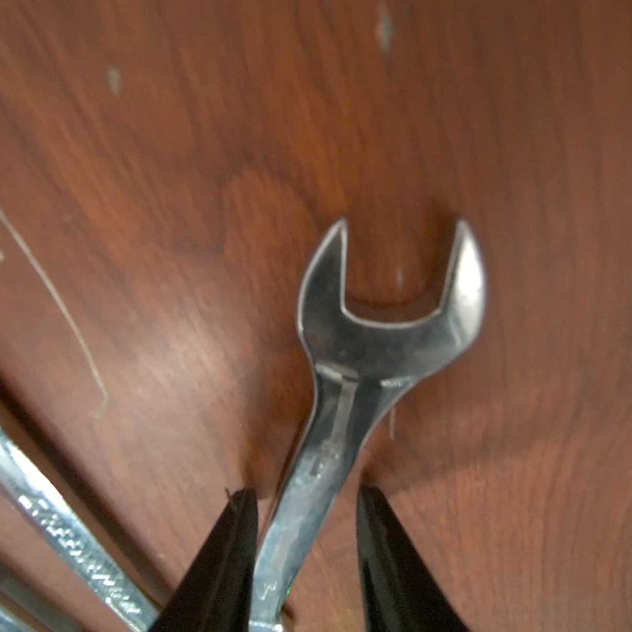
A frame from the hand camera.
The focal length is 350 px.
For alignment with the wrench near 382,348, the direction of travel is right.
